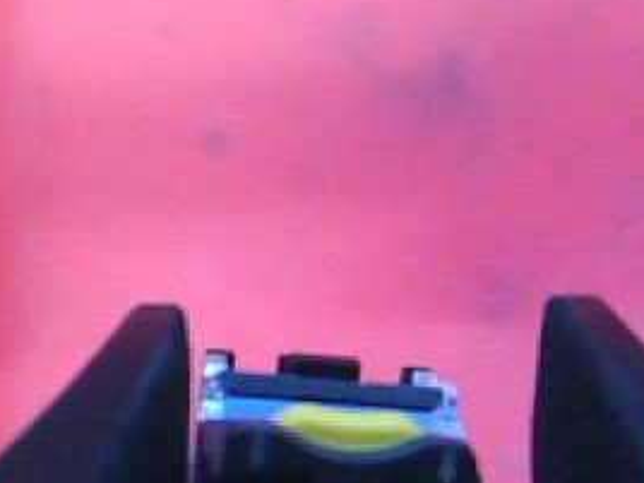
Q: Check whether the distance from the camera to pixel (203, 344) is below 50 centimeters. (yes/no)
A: Yes
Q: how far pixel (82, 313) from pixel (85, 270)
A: 0.8 centimeters
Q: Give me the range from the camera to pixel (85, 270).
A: Roughly 24.2 centimeters.
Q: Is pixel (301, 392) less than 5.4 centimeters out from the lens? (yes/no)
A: No
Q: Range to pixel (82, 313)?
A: I'd say 24.1 centimeters.
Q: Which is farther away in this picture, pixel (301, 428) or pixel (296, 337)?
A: It's pixel (296, 337).
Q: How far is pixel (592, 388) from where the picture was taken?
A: Close to 10.0 centimeters.
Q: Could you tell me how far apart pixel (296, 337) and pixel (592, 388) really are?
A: The distance is about 14.5 centimeters.
